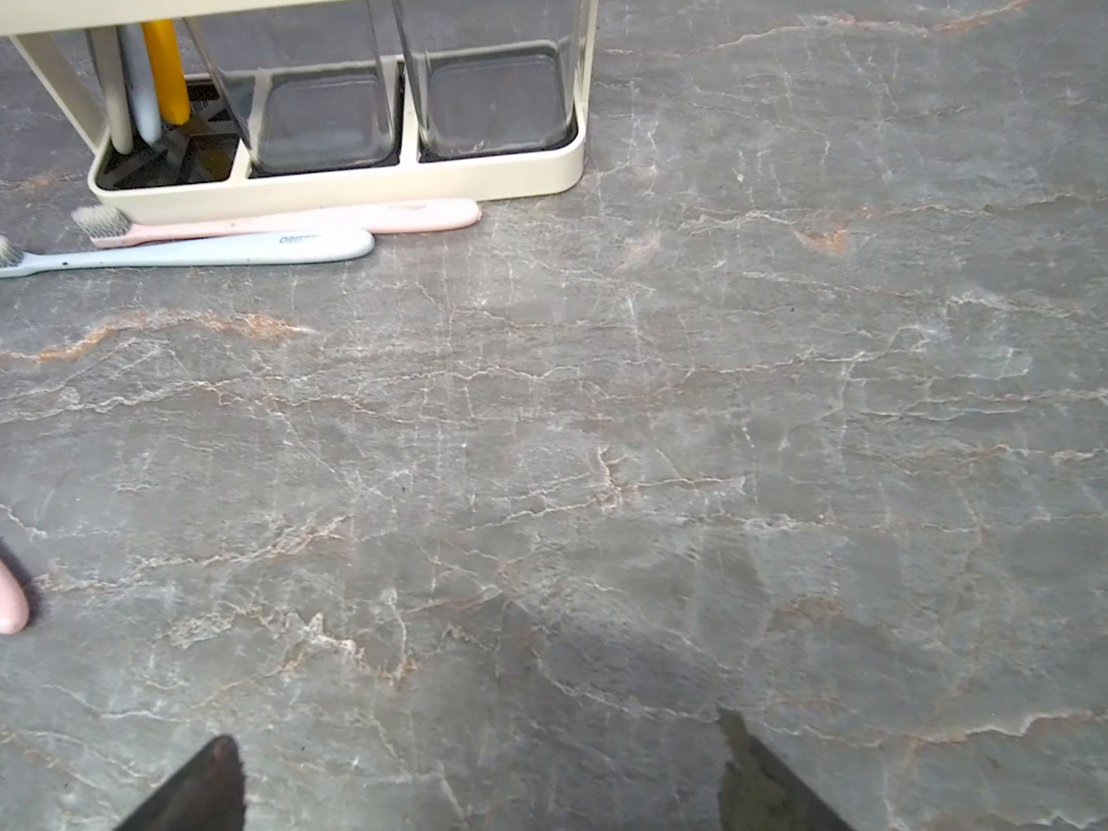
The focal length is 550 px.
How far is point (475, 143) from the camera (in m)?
0.25
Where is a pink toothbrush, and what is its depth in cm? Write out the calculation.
Position in the image: (104, 224)
Edges: (79, 227), (477, 219)
Span in pixels = √((477 − 79)² + (227 − 219)²) = 398 px
Physical span ≈ 18.3 cm
Distance = focal length × physical span / span in pixels = 550 × 18.3 / 398 = 25.3 cm
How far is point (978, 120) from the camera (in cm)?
25.7
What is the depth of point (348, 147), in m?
0.25
